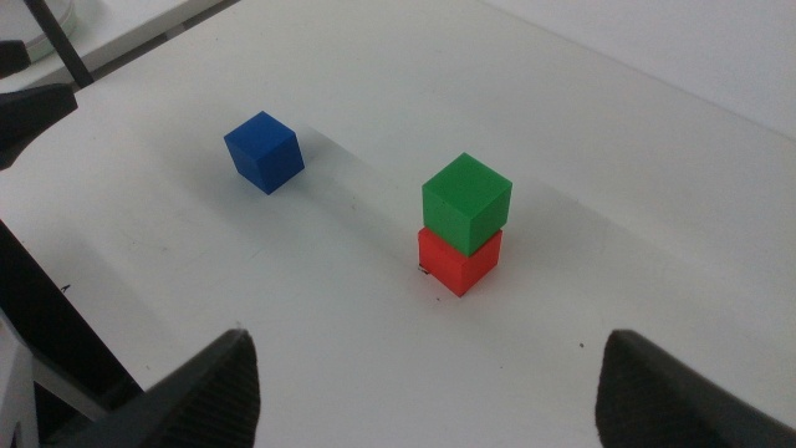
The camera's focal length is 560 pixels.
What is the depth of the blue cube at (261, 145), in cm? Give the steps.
True size ≈ 7.0 cm
Endpoints: (245, 122), (287, 181)
Apparent size = √((287 − 245)² + (181 − 122)²) = 72 px
Distance = focal length × true size / apparent size = 560 × 7.0 / 72 = 54.4 cm
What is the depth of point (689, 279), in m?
0.486
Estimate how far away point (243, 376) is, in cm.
10.9
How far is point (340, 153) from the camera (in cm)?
59.7
